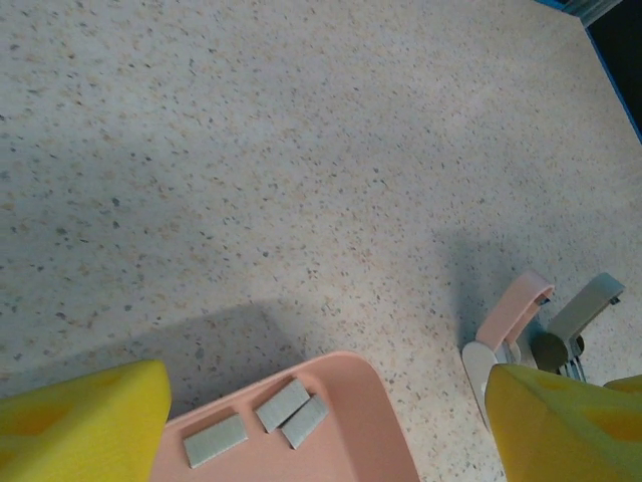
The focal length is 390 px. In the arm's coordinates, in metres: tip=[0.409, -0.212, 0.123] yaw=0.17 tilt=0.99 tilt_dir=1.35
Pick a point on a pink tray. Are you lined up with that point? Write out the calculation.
Pink tray: pixel (357, 444)
Going straight down, the gripper lands at: (211, 395)
Gap right in the image ≈ 0.073 m
Gap up in the image ≈ -0.022 m
Image right, in the arm's axes = (cos(yaw), sin(yaw)) = (cos(0.17), sin(0.17)) = (0.986, 0.169)
Image up, in the arm's axes = (-sin(yaw), cos(yaw)) = (-0.169, 0.986)
Move = gap right × image right + gap up × image up = 0.073 × (0.986, 0.169) + (-0.022) × (-0.169, 0.986) = (0.076, -0.009) m
Target = tip + move = (0.409, -0.212) + (0.076, -0.009) = (0.485, -0.221) m
Distance to move = √(0.076² + (-0.009)²) = 0.077 m
Lined up (within 0.02 m)? 0.077 ≥ 0.02, so no
